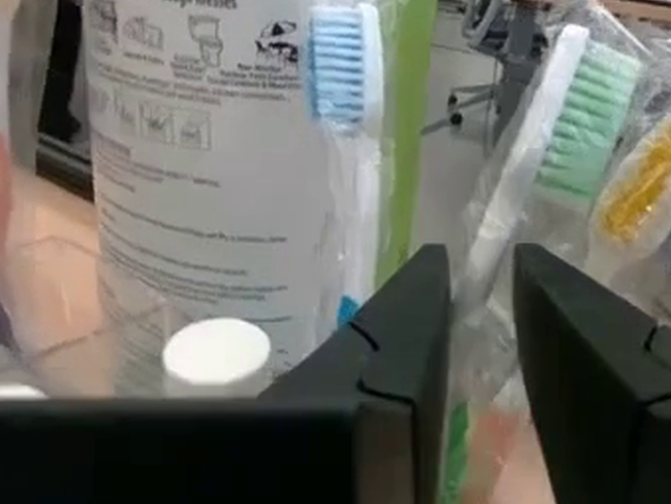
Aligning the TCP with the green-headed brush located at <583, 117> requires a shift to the right.
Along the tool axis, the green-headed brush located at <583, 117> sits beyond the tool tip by 0.2 inches.
